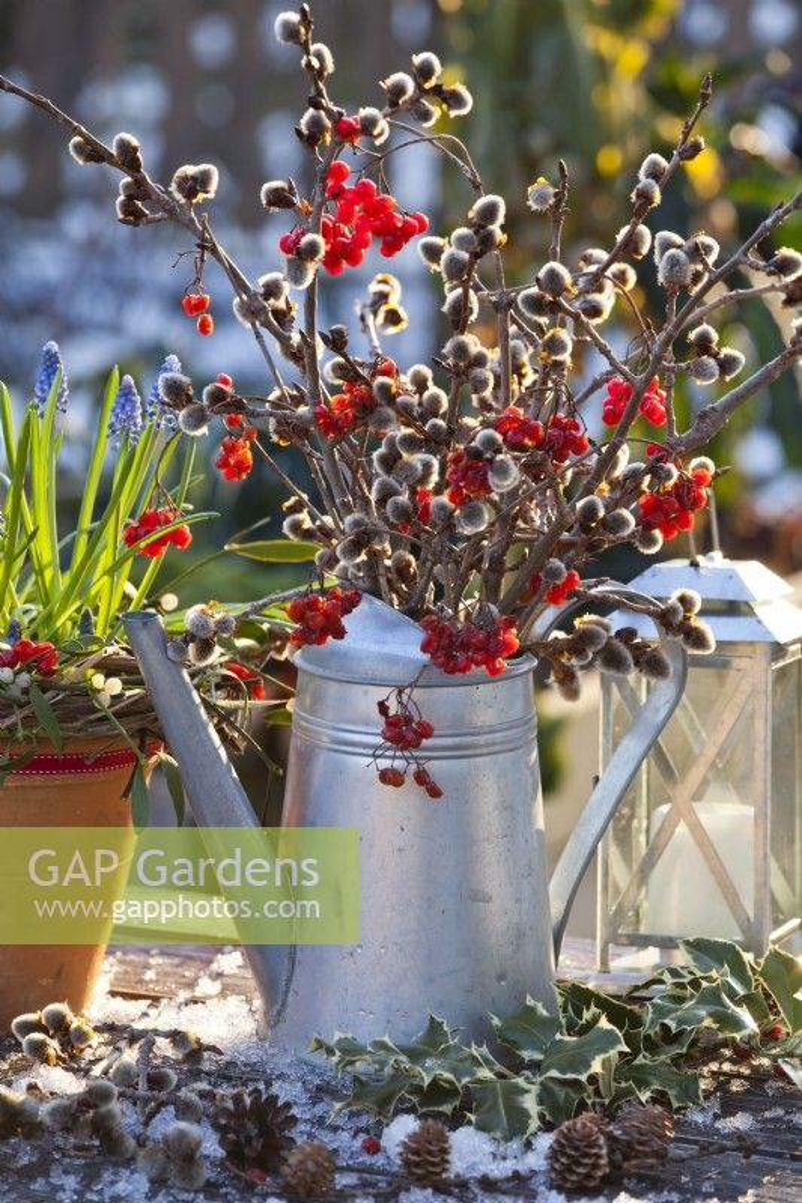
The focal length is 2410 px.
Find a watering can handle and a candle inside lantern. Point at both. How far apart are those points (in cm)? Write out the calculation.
Watering can handle: at (616, 766), depth ≈ 130.9 cm
Candle inside lantern: at (692, 874), depth ≈ 139.8 cm
Offset in the image plane ≈ 8.7 cm
Depth offset = 139.8 - 130.9 = 8.9 cm
Total distance = √(offset in the image plane² + depth offset²) = √(8.7² + 8.9²) = 12.4 cm
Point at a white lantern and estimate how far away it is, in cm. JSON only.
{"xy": [712, 775], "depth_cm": 138.2}
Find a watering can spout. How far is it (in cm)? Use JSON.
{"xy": [200, 770], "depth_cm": 128.3}
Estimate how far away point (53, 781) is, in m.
1.308
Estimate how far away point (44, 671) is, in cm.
130.4
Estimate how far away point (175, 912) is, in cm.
156.2
